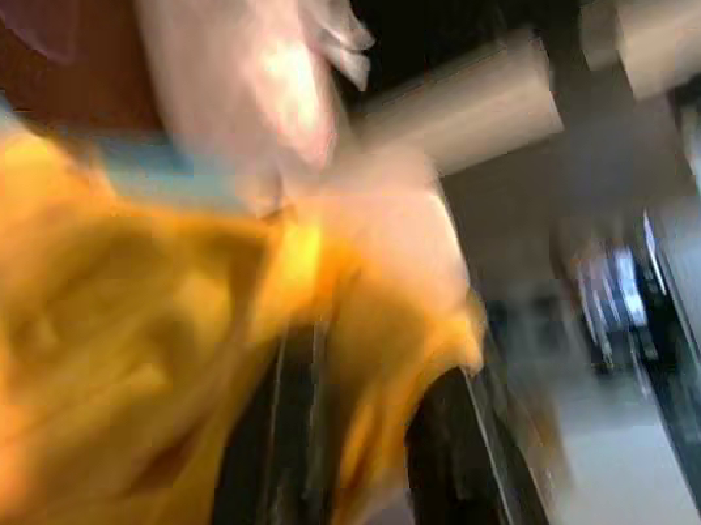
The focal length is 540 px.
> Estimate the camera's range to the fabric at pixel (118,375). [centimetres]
Roughly 11.1 cm from the viewpoint.
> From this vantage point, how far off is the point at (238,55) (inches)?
Somewhere near 16.6 in.
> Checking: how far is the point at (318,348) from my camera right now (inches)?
Close to 3.1 in.
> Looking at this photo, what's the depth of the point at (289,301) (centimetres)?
Maybe 9.7 cm.
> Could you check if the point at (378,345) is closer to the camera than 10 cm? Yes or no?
Yes
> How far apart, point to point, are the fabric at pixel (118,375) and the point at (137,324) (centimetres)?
That's roughly 1.1 cm.
